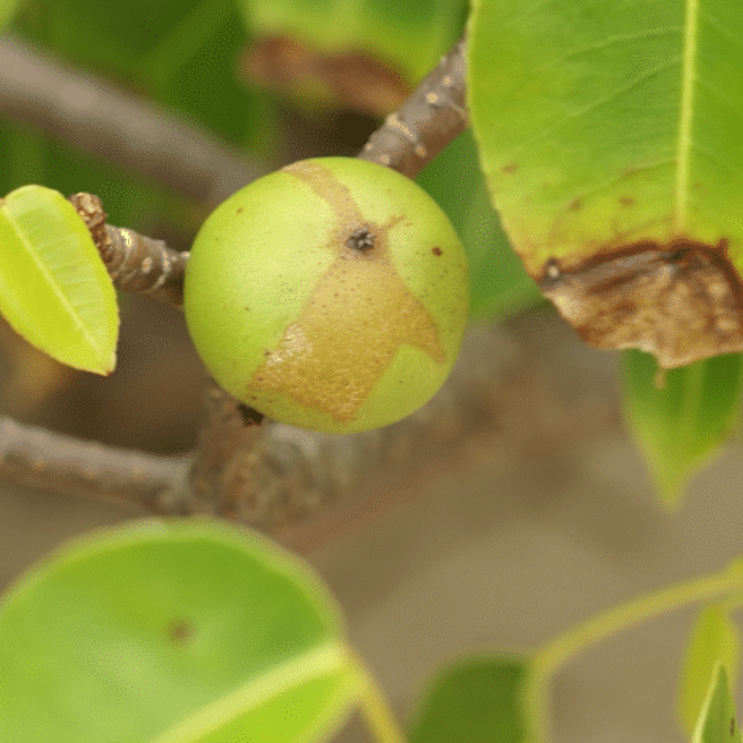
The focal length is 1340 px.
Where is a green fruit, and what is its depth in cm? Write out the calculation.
Position in the image: (329, 294)
Edges: (187, 279), (465, 310)
Size in pixels = √((465 − 187)² + (310 − 279)²) = 280 px
Actual size ≈ 3.2 cm
Distance from the camera = focal length × actual size ÷ size in pixels = 1340 × 3.2 ÷ 280 = 15.3 cm
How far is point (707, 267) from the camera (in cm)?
15.2
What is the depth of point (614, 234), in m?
0.15
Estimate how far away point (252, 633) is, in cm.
12.6
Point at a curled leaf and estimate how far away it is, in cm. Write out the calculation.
Position in the image: (51, 279)
Edges: (7, 196), (101, 373)
Size in pixels = √((101 − 7)² + (373 − 196)²) = 200 px
Actual size ≈ 2.1 cm
Distance from the camera = focal length × actual size ÷ size in pixels = 1340 × 2.1 ÷ 200 = 14.1 cm
